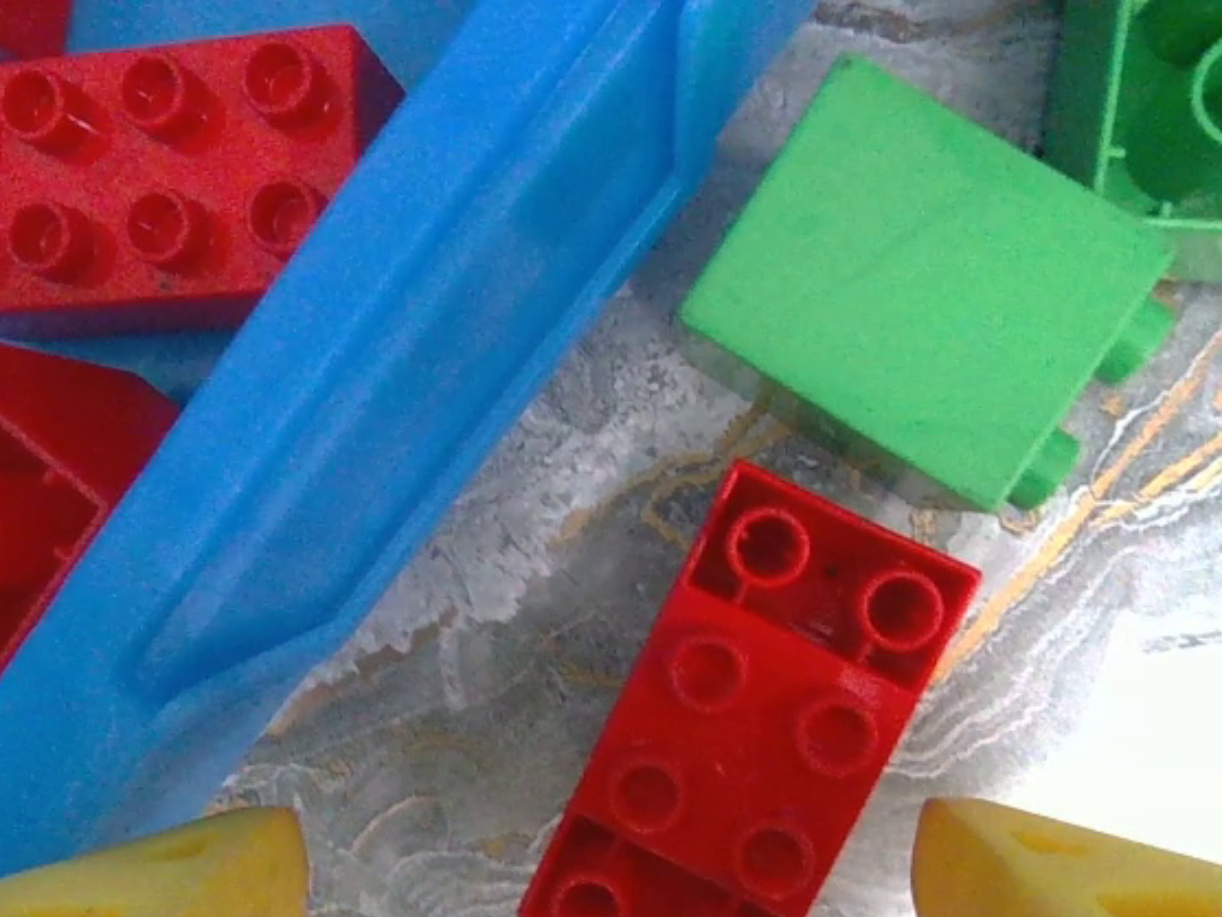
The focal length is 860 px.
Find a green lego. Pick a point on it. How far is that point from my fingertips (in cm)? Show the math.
Where the fingertips would meet: pixel (604, 851), depth ≈ 9.3 cm
Green lego: pixel (929, 286), depth ≈ 8.6 cm
Ahead = object depth - fingertip depth = 8.6 - 9.3 = -0.7 cm
Right of the fingertips ≈ 3.2 cm
Down from the fingertips ≈ -5.9 cm
Distance = sqrt(ahead^2 + right^2 + down^2) = sqrt((-0.7)^2 + 3.2^2 + (-5.9)^2) = 6.7 cm
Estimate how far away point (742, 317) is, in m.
0.09
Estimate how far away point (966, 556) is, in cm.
11.6
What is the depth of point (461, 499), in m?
0.13
